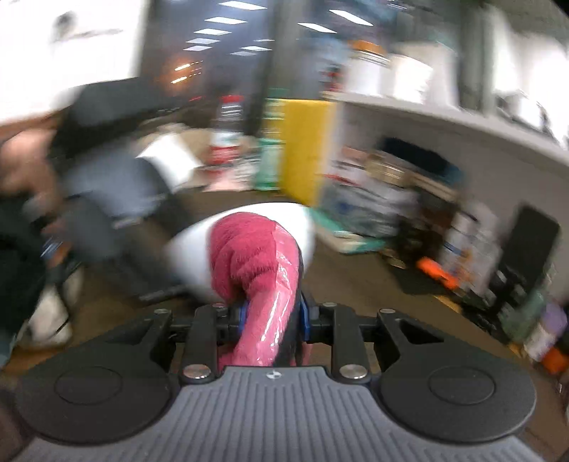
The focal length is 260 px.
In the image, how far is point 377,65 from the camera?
38.4cm

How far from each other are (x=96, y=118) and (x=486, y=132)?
358 mm

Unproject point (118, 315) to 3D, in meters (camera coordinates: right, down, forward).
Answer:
(-0.147, 0.074, 0.214)

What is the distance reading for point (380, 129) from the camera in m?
0.50

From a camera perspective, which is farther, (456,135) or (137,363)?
(456,135)

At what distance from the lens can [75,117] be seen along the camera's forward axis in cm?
10.0

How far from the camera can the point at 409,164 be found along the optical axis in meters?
0.43

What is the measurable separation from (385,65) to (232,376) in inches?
20.23

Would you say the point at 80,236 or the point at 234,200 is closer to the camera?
the point at 80,236

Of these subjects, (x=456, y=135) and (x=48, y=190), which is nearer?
(x=48, y=190)

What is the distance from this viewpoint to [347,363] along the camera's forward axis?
0.06 m

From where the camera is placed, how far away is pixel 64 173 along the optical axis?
124 mm

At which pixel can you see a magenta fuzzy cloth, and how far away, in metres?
(256,263), 0.126 metres

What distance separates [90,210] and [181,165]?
0.50 metres

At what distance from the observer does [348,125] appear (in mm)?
465

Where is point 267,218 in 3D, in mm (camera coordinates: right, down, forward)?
(-5, -10, 152)

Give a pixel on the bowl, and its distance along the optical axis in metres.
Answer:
(189, 256), 0.192 metres

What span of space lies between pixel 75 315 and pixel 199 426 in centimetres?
24.2

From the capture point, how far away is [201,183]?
2.011 feet
